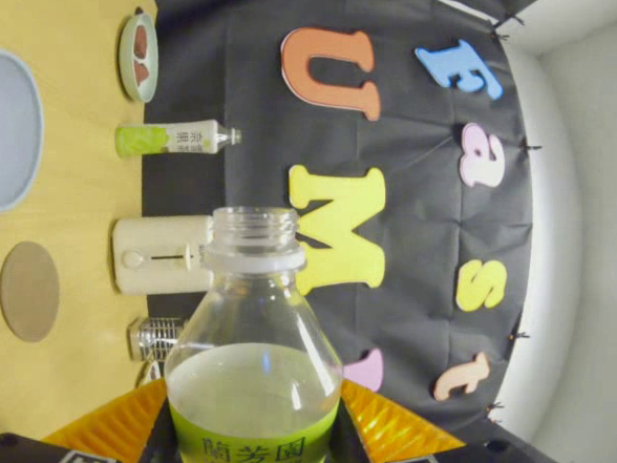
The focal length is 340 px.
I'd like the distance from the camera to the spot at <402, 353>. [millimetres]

1002

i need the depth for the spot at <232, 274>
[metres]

0.101

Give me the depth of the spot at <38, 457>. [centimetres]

4.6

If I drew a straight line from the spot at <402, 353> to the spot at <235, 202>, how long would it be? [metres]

0.747

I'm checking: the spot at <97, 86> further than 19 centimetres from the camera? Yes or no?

Yes

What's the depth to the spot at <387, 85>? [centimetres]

92.4

